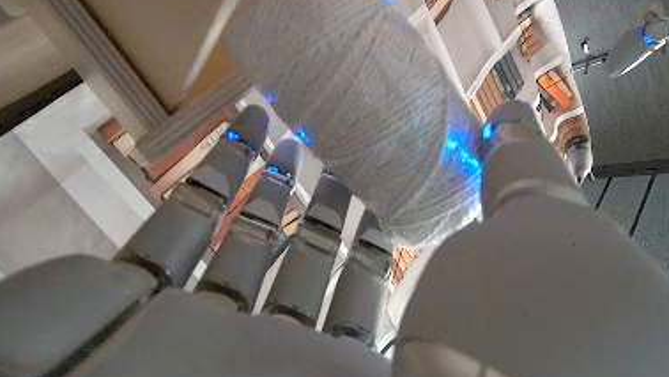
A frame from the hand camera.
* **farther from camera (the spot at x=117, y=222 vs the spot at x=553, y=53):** the spot at x=553, y=53
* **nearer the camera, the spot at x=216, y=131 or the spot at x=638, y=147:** the spot at x=216, y=131
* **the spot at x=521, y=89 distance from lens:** 92 centimeters
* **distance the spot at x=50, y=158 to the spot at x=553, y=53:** 107 centimeters
